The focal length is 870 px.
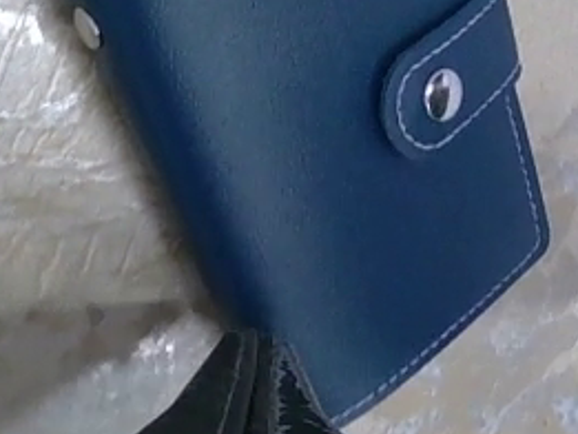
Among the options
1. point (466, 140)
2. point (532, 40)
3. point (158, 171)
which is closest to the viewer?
point (158, 171)

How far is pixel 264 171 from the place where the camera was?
5.64 inches

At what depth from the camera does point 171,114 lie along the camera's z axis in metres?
0.135

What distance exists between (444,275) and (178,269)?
0.053 metres

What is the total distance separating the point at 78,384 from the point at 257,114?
0.187 ft

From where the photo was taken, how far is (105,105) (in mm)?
144

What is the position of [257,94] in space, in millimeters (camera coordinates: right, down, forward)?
(-5, -20, 139)

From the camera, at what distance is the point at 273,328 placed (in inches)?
6.08

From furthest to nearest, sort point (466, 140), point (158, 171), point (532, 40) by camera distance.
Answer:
point (532, 40) → point (466, 140) → point (158, 171)

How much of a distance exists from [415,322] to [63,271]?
69 millimetres

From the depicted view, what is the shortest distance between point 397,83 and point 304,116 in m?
0.018

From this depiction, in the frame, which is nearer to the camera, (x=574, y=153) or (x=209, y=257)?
(x=209, y=257)

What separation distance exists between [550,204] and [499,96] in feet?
0.189

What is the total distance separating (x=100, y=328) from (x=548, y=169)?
0.398ft

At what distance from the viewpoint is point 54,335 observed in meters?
0.147

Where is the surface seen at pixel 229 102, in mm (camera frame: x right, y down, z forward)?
(-9, -18, 137)

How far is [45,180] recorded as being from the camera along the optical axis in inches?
5.53

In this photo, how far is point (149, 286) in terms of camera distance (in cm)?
15.6

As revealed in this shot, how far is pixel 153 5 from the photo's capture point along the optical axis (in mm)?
127

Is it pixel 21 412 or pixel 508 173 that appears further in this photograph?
pixel 508 173

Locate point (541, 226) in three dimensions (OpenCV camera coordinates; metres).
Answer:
(0.056, 0.002, 0.190)

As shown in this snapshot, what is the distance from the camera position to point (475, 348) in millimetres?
213

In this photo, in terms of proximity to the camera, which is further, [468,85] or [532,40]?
[532,40]
